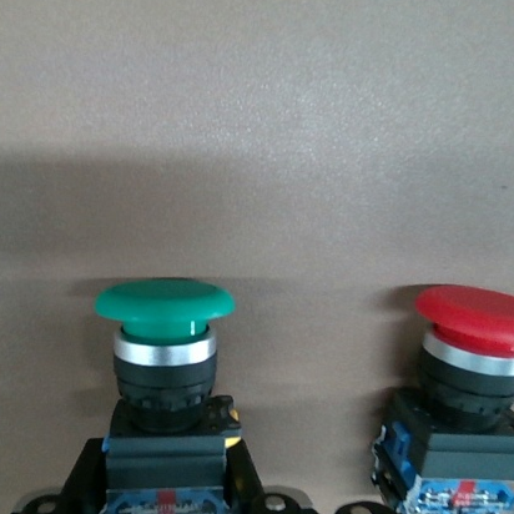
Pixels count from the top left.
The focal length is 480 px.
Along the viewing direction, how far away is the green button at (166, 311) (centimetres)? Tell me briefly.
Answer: About 12.5 centimetres from the camera.
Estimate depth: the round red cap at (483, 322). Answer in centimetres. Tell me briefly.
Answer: Roughly 13.5 centimetres from the viewpoint.
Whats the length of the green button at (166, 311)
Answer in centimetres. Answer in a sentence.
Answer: I'd guess 3.7 centimetres.
